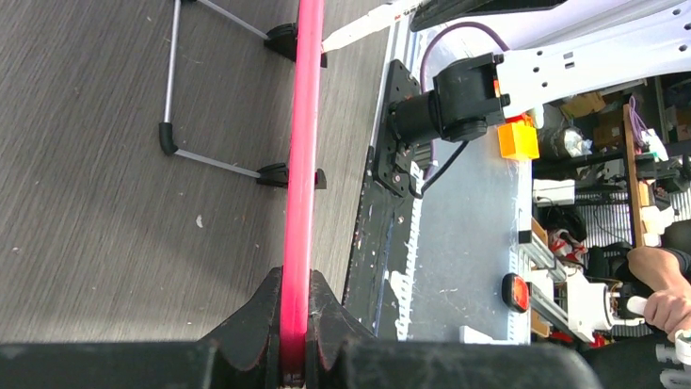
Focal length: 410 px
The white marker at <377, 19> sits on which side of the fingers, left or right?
right
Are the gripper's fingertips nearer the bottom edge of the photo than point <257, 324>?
no
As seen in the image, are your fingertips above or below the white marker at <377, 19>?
below
